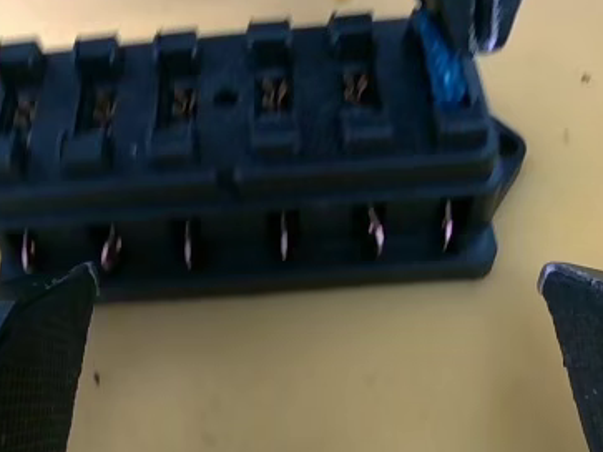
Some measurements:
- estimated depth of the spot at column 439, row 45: 0.108 m.
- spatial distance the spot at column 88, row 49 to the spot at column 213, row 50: 0.024 m.
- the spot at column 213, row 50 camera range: 0.126 m.
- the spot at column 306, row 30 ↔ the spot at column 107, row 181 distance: 0.048 m.
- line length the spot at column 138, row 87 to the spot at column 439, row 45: 0.054 m.
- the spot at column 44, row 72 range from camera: 0.123 m.
